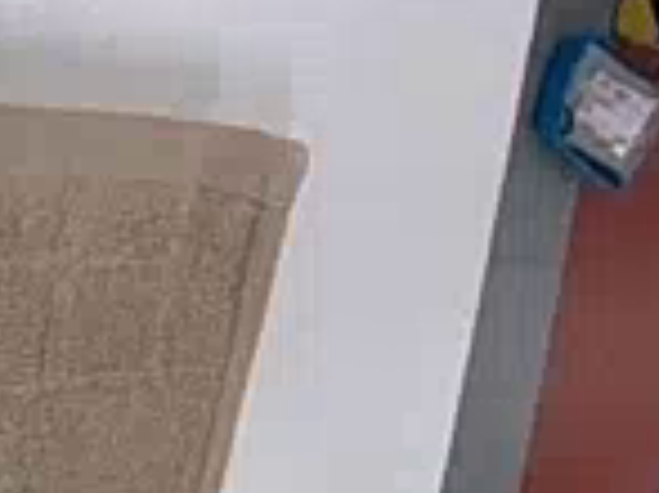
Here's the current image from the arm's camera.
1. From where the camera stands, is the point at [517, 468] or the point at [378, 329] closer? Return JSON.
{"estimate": "point at [378, 329]"}
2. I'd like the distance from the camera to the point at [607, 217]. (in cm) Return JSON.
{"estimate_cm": 212.3}
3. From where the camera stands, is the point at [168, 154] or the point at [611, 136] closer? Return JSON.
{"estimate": "point at [168, 154]"}
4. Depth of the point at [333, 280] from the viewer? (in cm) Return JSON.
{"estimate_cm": 31.8}
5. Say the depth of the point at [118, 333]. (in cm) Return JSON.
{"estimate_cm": 24.5}
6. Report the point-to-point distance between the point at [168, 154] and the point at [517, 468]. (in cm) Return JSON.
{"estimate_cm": 196.4}
